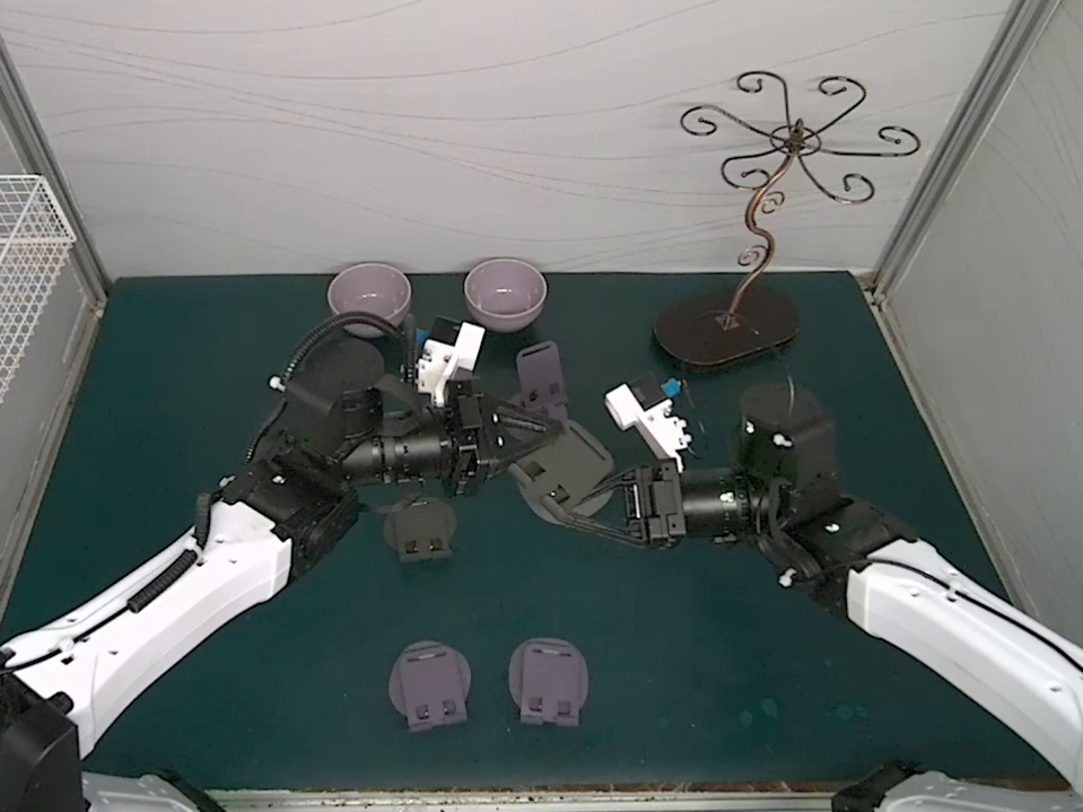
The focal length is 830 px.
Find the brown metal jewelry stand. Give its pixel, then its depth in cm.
(725, 328), 116.8 cm
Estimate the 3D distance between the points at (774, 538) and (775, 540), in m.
0.002
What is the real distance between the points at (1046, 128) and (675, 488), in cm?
67.8
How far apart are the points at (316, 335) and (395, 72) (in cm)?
52.7
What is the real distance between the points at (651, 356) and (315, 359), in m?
0.694
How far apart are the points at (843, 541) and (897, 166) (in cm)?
50.6
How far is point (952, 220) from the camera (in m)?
1.132
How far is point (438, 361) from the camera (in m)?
0.711
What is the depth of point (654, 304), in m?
1.153
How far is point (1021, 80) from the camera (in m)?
0.986
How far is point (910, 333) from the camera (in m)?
1.242
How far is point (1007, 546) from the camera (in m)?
1.021
